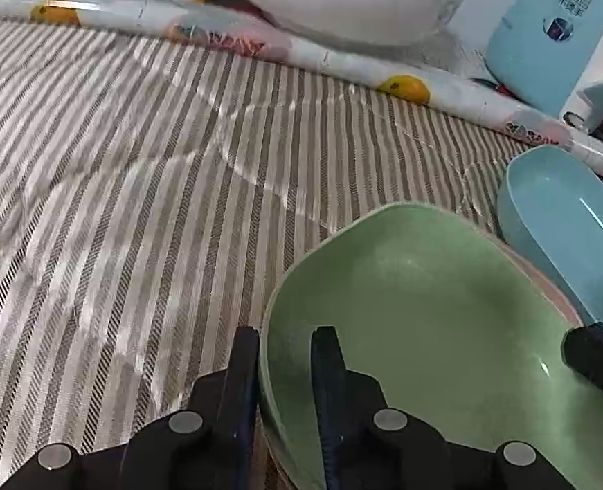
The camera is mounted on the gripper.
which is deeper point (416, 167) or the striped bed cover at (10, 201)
Farther: point (416, 167)
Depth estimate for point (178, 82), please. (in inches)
Point (178, 82) sits about 8.9 in away.
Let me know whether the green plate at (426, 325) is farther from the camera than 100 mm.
Yes
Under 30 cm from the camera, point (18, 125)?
Yes
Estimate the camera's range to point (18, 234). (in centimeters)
The depth is 14.7 cm.
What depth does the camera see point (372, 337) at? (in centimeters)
Maybe 15.3 cm.
